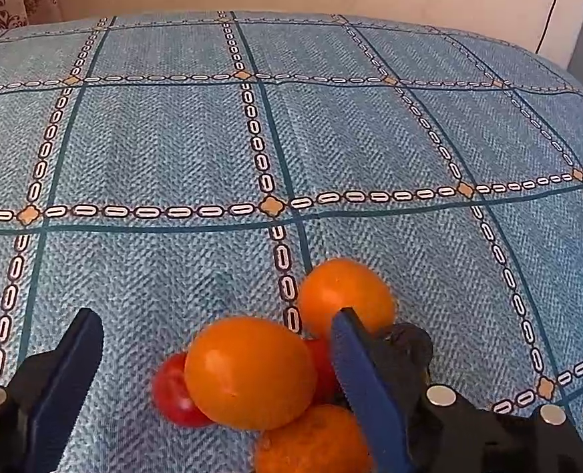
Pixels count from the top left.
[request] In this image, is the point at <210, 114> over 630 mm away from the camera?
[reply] No
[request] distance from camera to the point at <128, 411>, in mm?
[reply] Approximately 136 mm
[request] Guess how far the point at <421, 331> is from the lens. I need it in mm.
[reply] Approximately 147 mm
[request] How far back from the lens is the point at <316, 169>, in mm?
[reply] Approximately 235 mm
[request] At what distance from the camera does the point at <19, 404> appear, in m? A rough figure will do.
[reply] Approximately 0.06 m
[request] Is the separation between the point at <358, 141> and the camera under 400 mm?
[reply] Yes
